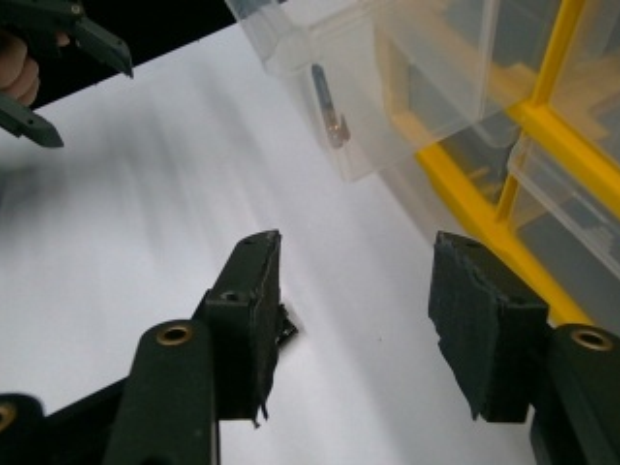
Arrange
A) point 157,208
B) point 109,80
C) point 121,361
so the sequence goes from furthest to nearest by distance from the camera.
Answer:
point 109,80 > point 157,208 > point 121,361

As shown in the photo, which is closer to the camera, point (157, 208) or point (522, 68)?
point (522, 68)

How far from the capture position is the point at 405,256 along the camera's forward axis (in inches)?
11.55

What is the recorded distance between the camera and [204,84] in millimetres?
439

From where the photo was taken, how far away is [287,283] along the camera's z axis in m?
0.300

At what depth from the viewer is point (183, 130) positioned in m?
0.408

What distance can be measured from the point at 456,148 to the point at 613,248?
0.430ft

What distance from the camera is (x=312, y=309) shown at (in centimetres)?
28.7

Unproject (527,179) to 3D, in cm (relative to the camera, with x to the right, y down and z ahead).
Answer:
(10.3, -2.5, 19.7)

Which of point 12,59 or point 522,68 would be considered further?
point 12,59

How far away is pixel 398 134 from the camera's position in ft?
0.580

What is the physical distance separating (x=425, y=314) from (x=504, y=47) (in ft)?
0.542

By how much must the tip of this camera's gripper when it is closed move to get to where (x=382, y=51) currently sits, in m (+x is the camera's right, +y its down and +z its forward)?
(0.014, -0.069, 0.028)

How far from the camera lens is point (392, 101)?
161 mm

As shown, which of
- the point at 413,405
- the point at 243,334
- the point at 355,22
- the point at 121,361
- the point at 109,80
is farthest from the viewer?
the point at 109,80

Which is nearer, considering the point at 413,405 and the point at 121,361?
the point at 413,405

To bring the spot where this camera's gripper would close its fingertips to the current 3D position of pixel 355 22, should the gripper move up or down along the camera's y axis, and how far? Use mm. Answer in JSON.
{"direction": "up", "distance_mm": 72}

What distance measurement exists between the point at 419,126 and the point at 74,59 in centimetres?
47.7

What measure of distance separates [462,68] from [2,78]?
1.004 ft

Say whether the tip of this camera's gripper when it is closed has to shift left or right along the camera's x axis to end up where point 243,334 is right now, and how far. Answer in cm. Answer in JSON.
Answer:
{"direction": "left", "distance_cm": 2.2}

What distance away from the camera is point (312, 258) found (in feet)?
1.008

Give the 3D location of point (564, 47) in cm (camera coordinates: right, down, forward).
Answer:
(9.9, -7.2, 16.1)

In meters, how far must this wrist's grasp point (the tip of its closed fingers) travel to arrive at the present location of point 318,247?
0.199

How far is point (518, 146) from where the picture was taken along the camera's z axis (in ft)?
0.660

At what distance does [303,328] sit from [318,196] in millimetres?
108

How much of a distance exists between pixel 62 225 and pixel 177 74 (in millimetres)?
200

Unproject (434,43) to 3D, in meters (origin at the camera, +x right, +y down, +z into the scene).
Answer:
(0.044, -0.067, 0.147)
